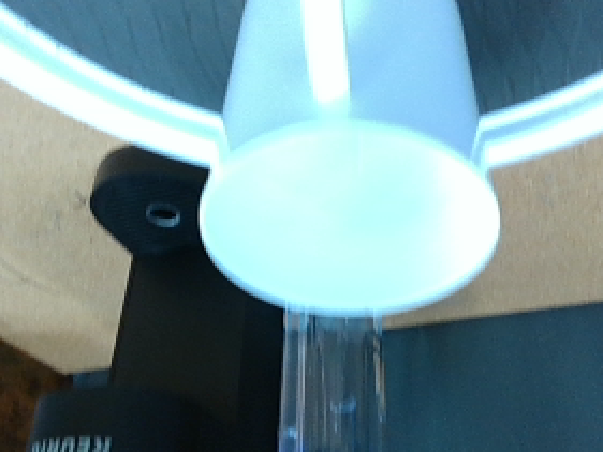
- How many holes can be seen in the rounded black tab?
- There is one hole in the rounded black tab.
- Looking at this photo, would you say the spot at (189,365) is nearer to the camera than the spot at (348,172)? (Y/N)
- N
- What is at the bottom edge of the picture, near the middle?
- It is a clear, see-through piece that looks like a tube.
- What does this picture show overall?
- It is a close-up of a bright white, rounded plastic-looking piece with curved arms, in front of a clear part, black objects and a tan surface.
